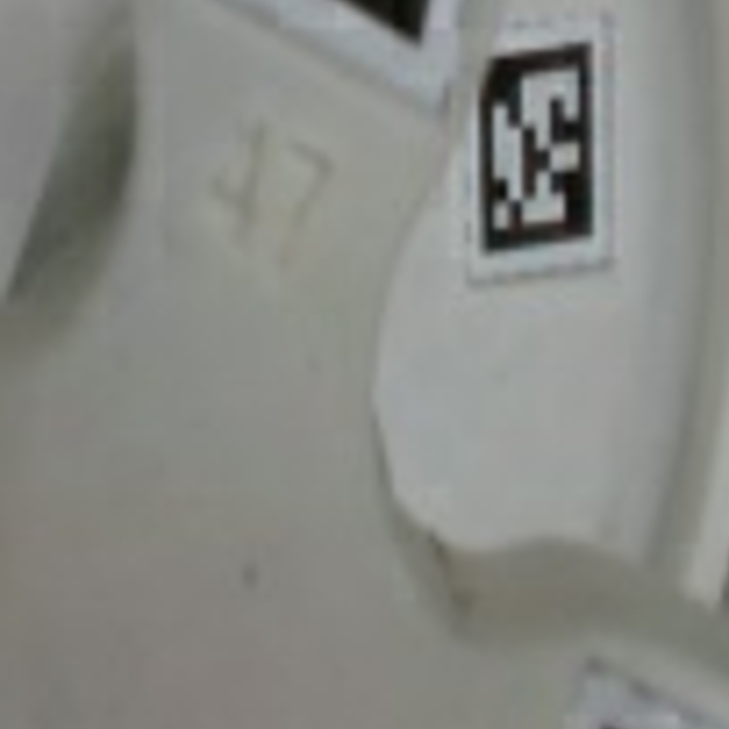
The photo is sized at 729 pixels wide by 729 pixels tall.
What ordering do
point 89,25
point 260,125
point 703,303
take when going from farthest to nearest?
point 703,303 > point 89,25 > point 260,125

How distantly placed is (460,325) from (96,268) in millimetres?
124

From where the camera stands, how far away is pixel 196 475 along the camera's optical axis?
0.09 m

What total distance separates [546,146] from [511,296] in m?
0.02

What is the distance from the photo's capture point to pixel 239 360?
88 mm

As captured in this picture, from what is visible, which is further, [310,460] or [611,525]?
[611,525]

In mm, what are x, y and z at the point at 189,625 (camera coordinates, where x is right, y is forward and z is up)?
(-14, 91, -12)

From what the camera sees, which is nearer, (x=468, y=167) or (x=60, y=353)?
(x=60, y=353)

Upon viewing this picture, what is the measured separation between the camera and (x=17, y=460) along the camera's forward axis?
3.42 inches

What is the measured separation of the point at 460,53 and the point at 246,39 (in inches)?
0.65

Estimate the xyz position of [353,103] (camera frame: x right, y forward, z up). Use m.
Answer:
(-0.001, 0.086, 0.011)

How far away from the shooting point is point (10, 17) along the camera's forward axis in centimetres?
18.3

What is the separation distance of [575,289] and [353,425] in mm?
123

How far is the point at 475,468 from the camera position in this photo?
209mm

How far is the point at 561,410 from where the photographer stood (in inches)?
8.26

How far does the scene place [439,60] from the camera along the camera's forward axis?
86mm

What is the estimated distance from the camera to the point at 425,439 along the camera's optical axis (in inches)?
8.16

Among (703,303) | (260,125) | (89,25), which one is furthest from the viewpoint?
(703,303)

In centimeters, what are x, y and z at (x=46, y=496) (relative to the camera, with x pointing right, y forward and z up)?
(-2.5, 8.8, -0.6)

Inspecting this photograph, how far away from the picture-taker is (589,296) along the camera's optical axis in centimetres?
20.7

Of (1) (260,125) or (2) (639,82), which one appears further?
(2) (639,82)

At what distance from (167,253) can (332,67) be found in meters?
0.01
